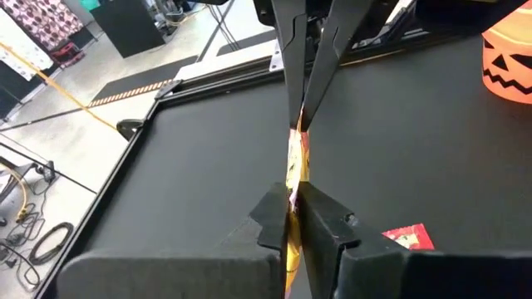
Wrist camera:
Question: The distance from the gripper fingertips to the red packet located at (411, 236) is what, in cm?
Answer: 21.0 centimeters.

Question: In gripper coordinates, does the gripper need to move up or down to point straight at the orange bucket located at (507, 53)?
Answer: Move up.

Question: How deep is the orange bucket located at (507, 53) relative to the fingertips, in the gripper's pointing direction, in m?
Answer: Around 0.211 meters forward.

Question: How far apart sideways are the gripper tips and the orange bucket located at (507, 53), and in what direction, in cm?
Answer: Approximately 24.7 centimeters to the right.

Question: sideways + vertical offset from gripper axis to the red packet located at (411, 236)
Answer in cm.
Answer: Shift 12.9 centimeters to the right and 11.1 centimeters down.

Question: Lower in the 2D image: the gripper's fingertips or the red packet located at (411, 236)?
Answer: In the 2D image, the red packet located at (411, 236) appears lower than the gripper's fingertips.

